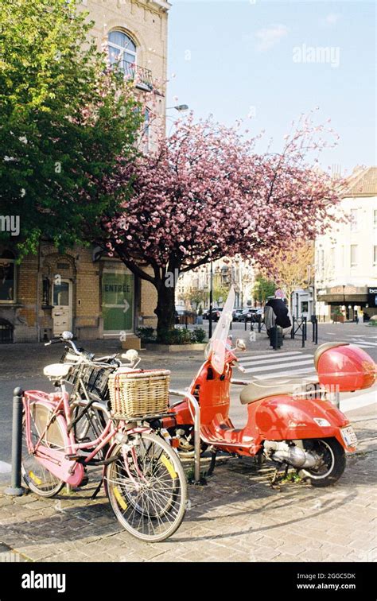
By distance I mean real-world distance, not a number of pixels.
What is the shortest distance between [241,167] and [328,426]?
15978 millimetres

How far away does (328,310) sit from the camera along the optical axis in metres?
61.0

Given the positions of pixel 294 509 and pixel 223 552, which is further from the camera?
pixel 294 509

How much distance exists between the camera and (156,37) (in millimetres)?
27062

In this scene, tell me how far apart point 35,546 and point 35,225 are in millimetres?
11016

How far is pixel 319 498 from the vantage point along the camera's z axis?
5012 millimetres

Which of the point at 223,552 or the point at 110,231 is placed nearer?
the point at 223,552

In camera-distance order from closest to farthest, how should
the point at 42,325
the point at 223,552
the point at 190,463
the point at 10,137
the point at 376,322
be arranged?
the point at 223,552 < the point at 190,463 < the point at 10,137 < the point at 42,325 < the point at 376,322

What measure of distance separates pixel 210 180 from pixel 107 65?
17.3 feet

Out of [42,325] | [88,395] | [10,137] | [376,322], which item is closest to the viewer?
[88,395]

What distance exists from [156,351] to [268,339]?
824 centimetres

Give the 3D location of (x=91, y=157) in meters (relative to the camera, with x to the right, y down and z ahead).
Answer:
(-2.53, -3.76, 15.30)

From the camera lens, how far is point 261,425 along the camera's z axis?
5.11 meters

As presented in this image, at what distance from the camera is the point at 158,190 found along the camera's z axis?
19.0 metres

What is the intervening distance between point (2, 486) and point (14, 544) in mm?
1429

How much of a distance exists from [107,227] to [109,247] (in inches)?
38.8

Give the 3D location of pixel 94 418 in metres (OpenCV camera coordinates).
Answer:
(-0.77, 0.97, 4.79)

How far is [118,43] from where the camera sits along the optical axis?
25.5 metres

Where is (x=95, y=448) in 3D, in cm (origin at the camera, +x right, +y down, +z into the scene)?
(-72, 114, 447)

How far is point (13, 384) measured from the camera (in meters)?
12.1

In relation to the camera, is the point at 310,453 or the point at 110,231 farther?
the point at 110,231

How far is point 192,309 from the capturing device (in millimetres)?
75000

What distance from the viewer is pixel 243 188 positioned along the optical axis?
2011cm
